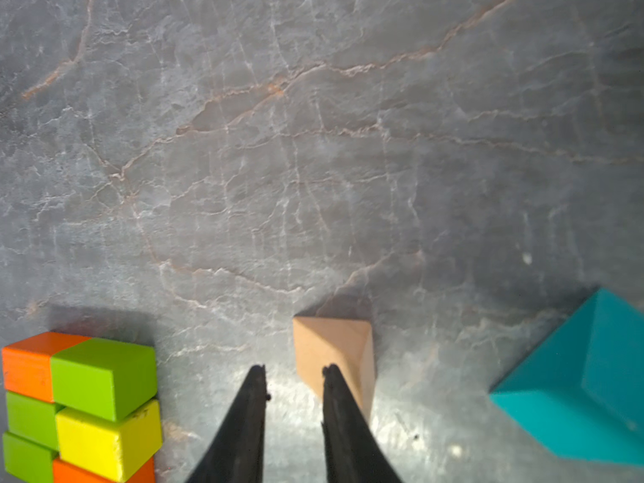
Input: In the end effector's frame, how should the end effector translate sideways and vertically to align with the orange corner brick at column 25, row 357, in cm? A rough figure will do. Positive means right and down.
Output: [-19, 8]
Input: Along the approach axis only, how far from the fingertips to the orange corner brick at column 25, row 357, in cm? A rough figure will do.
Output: 7
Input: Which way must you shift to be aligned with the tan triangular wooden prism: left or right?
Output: right
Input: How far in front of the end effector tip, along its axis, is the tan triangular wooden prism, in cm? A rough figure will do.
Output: 3
